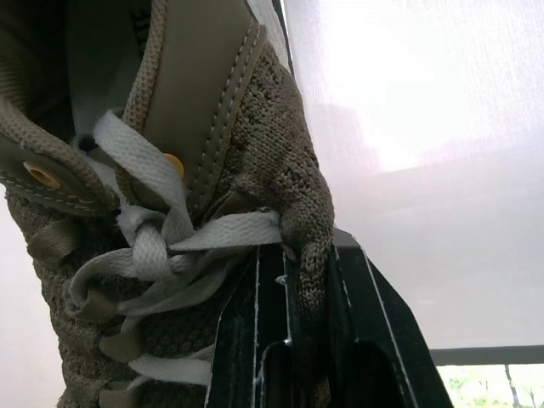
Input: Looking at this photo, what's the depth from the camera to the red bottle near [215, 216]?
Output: Not in the image.
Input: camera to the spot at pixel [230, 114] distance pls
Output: 7.7 centimetres.
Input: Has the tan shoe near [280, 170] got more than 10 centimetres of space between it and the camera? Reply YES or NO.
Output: NO.
